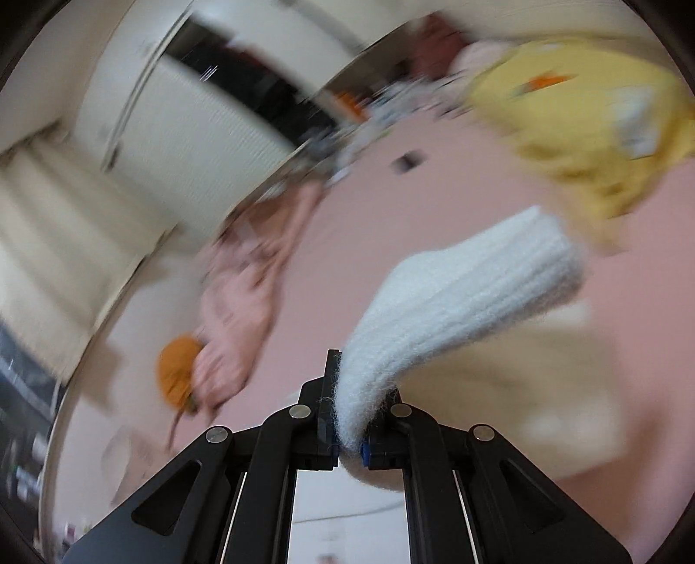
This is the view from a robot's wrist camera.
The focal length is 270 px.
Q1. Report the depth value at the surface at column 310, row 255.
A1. Somewhere near 90.0 centimeters.

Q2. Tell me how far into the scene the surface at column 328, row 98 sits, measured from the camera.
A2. Somewhere near 118.7 centimeters.

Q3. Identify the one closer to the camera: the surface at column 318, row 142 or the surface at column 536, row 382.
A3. Pretty sure it's the surface at column 536, row 382.

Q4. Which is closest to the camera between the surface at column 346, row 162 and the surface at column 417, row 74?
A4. I'd say the surface at column 417, row 74.

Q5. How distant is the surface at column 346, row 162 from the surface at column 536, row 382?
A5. Approximately 126.9 centimeters.

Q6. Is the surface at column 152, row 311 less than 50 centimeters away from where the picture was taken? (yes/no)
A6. No

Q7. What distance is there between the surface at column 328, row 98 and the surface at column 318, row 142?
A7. They're about 26.3 centimeters apart.

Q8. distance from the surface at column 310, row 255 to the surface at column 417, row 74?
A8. I'd say 91.0 centimeters.

